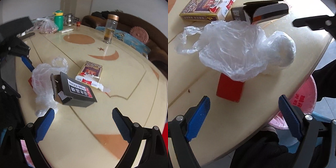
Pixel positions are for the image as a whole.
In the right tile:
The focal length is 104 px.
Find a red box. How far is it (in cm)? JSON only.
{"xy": [230, 89], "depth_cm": 11.8}
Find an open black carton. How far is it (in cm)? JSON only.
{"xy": [262, 10], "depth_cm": 9.3}
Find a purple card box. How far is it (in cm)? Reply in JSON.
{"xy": [201, 7], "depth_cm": 15.5}
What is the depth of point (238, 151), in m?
0.277
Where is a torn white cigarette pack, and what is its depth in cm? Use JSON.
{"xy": [228, 5], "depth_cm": 15.2}
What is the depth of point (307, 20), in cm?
10.3
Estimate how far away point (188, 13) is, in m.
0.153
